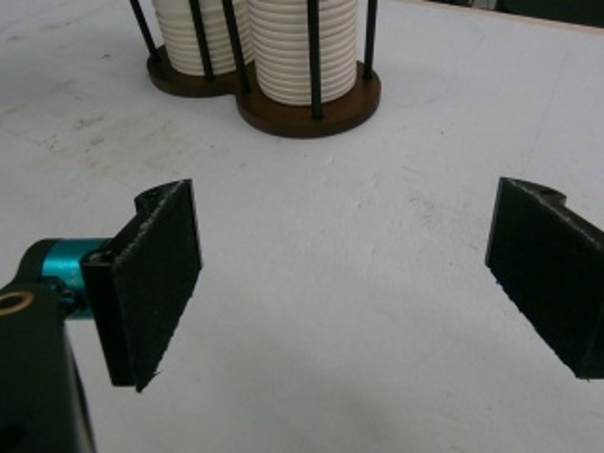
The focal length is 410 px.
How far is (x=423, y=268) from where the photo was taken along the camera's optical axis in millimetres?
194

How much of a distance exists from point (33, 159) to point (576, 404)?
12.78 inches

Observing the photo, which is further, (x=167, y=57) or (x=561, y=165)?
(x=167, y=57)

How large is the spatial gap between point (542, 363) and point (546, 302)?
0.09 meters

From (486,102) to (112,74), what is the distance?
0.30 meters

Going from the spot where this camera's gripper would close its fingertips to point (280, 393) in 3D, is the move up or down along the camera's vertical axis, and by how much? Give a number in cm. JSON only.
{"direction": "down", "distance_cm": 5.6}

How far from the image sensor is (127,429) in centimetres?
15.1

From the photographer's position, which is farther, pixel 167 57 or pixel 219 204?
pixel 167 57

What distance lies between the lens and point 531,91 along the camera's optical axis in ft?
0.98

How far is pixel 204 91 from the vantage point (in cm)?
31.2

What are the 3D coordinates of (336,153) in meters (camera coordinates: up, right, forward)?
(0.046, 0.022, 0.258)

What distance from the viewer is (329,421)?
14.9 centimetres

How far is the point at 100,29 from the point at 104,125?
0.20 m

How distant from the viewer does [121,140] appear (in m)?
0.28

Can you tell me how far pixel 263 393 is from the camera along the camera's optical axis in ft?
0.52

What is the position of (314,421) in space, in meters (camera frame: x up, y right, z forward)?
(-0.072, 0.005, 0.149)

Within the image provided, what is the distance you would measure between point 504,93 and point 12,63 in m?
0.43

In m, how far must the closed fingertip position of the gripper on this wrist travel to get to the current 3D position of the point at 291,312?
0.08

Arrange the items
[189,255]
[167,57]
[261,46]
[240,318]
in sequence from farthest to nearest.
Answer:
1. [167,57]
2. [261,46]
3. [240,318]
4. [189,255]

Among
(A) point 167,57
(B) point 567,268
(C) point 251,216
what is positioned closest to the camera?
(B) point 567,268

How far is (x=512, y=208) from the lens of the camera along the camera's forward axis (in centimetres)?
9.9

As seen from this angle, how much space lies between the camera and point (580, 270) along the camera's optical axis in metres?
0.08

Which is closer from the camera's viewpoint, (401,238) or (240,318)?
(240,318)

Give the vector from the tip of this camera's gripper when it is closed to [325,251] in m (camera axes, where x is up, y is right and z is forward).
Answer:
(-0.004, 0.001, 0.092)

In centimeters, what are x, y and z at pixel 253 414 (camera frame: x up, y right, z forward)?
(-7.0, -1.8, 15.2)

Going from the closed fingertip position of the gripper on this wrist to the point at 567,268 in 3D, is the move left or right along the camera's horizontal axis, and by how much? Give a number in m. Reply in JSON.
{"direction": "right", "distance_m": 0.042}

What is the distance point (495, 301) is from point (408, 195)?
0.243ft
